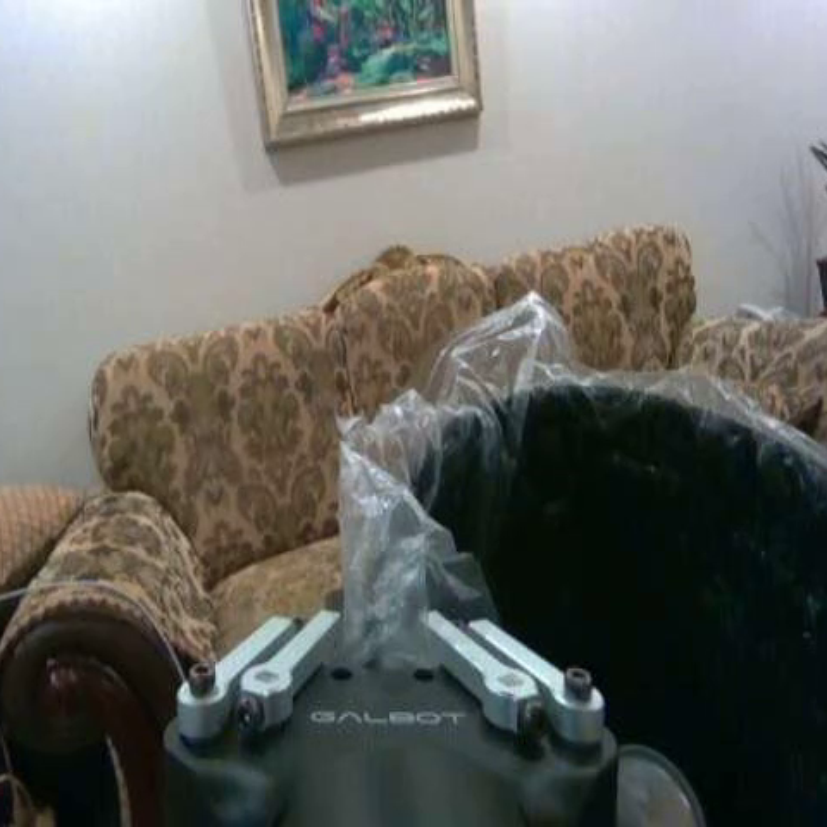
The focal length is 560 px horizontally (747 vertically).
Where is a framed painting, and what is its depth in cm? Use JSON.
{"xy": [347, 68], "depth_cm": 191.8}
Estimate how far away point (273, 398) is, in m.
1.647
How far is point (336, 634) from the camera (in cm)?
22.8
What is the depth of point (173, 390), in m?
1.586
